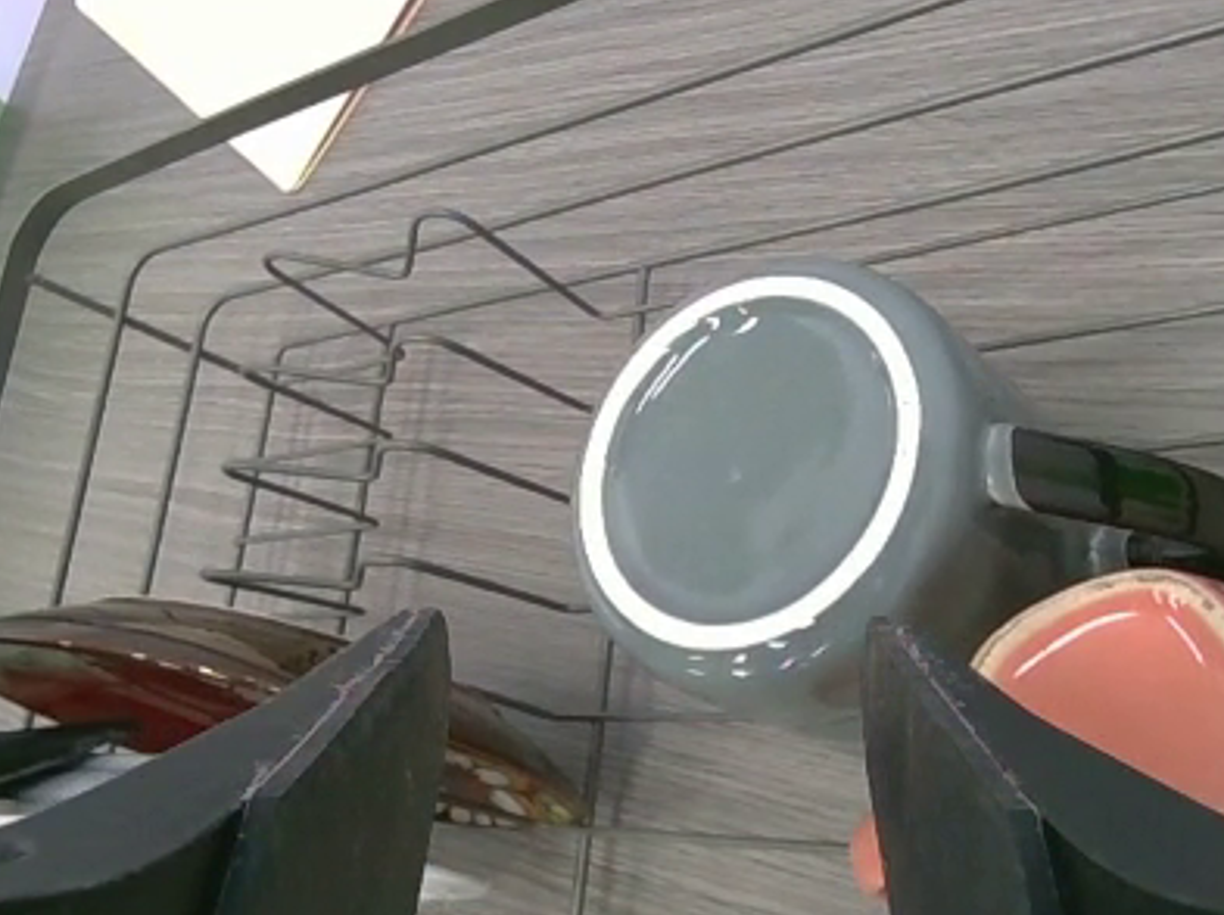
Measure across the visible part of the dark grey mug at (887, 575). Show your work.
Real size ≈ 6.8 cm
Opposite edges: (800, 724), (1002, 380)
Size in pixels = √((1002 − 800)² + (724 − 380)²) = 399 px
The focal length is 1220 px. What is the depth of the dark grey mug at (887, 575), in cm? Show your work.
Distance = focal length × real size ÷ size in pixels = 1220 × 6.8 ÷ 399 = 20.8 cm
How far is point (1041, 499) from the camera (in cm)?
19.7
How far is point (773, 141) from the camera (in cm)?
38.0
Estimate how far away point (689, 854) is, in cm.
32.6
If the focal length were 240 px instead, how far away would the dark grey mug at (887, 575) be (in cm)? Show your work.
Distance = focal length × real size ÷ size in pixels = 240 × 6.8 ÷ 399 = 4.1 cm
